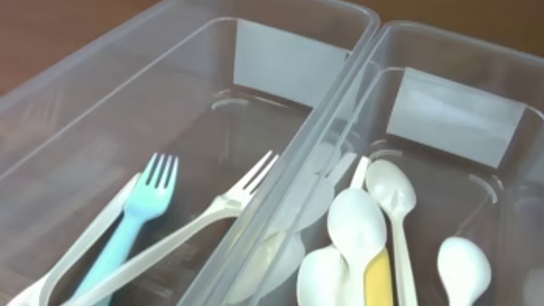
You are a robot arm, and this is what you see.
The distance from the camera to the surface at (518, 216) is 13.1 inches.
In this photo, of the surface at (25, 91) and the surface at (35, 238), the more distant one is the surface at (35, 238).
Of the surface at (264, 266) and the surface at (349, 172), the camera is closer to the surface at (264, 266).
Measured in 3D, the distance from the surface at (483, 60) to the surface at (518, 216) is 4.3 inches.
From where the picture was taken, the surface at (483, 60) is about 13.3 inches away.
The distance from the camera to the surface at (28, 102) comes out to 10.1 inches.
